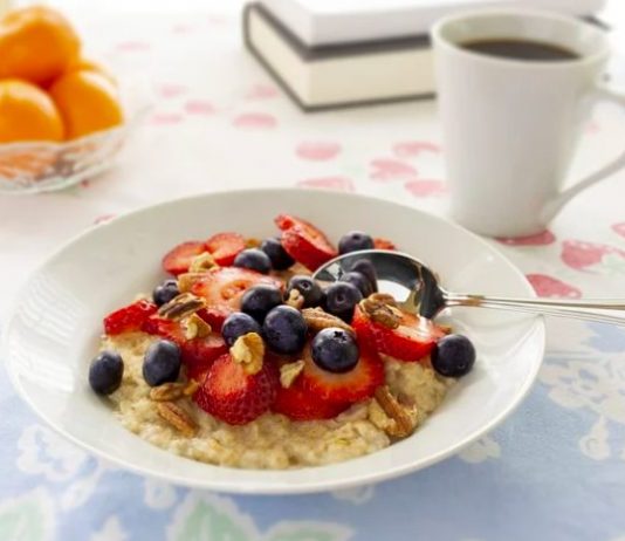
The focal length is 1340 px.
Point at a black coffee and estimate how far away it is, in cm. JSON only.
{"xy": [520, 49], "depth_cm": 67.1}
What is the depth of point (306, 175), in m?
0.719
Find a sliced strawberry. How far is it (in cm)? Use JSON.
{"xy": [228, 286], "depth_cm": 55.4}
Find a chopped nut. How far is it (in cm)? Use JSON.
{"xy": [323, 320], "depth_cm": 52.6}
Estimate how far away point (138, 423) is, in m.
0.494
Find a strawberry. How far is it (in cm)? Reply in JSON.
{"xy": [398, 337], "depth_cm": 51.6}
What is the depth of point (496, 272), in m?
0.566
